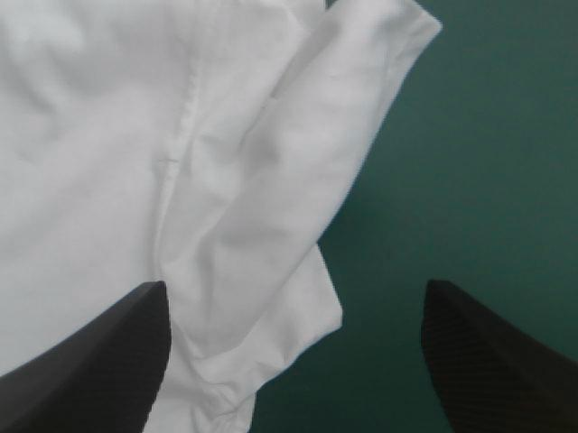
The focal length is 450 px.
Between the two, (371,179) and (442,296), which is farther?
(371,179)

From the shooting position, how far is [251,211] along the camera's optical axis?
0.202 meters

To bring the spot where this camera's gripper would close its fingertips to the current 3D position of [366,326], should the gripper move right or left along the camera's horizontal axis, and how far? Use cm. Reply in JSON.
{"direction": "right", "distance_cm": 3.8}

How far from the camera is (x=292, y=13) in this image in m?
0.209

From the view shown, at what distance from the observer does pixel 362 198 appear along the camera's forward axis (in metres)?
0.220

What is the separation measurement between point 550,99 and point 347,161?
0.346 feet

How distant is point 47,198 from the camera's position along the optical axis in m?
0.217

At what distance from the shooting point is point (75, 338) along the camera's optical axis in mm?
89

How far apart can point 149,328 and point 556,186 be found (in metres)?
0.202

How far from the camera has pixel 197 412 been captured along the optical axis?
228 millimetres

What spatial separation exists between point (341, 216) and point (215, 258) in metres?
0.065

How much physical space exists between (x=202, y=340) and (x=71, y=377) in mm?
136

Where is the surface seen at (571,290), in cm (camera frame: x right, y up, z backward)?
(14.2, -4.7, -22.5)

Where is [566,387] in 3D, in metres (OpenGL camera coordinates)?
(0.044, -0.030, -0.071)

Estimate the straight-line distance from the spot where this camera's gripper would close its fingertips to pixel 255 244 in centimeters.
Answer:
7.9

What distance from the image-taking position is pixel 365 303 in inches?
8.89

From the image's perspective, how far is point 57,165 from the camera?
215 millimetres

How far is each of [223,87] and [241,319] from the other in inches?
4.27

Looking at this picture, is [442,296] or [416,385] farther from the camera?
[416,385]

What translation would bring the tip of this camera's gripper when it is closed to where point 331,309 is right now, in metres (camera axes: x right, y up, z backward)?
(0.020, -0.024, -0.097)

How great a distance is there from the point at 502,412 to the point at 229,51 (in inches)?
7.09

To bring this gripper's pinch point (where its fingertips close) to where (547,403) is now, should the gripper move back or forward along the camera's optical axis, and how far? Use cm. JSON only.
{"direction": "back", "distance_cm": 5.5}

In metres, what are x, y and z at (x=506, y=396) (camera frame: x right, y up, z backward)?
(0.039, -0.036, -0.080)

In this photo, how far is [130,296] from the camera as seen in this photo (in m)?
0.108

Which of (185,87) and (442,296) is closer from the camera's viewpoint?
(442,296)
